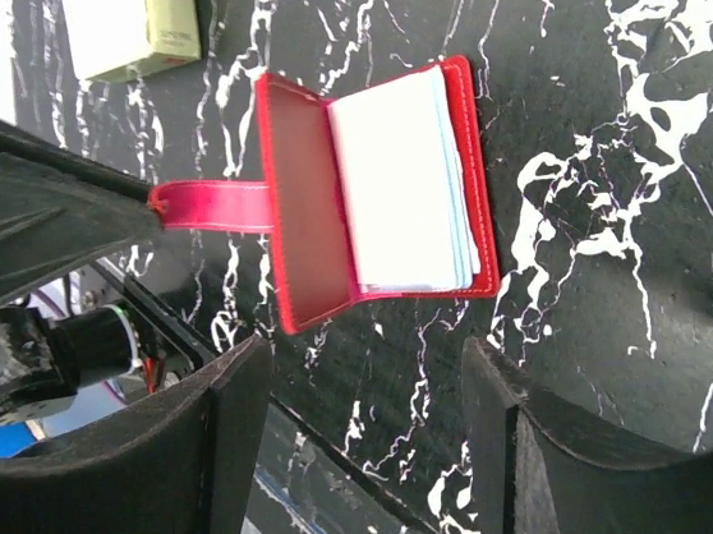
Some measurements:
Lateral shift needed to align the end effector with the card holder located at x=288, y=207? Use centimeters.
left by 3.3 centimetres
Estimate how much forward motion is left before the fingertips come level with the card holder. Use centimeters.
8.6 centimetres
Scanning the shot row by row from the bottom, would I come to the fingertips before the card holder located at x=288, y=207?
yes
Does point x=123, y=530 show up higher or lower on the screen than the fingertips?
lower
